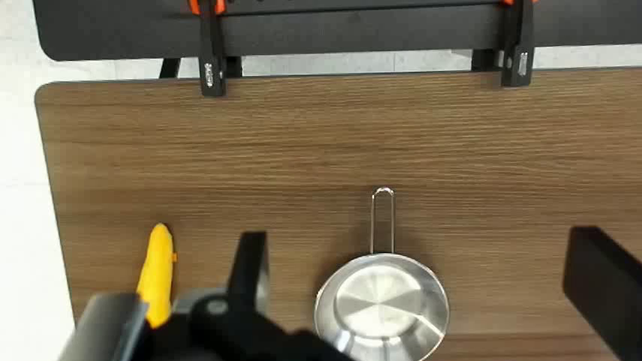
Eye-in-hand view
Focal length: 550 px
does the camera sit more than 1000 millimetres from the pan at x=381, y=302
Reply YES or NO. NO
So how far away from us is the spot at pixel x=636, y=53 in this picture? 1012 millimetres
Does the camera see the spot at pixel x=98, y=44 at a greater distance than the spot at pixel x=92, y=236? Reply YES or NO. NO
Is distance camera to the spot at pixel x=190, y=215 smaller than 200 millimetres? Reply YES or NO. NO
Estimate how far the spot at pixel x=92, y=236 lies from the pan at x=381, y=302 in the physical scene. 303 millimetres
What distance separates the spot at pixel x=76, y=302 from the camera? 590 millimetres
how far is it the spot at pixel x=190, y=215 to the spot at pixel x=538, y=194 341 millimetres
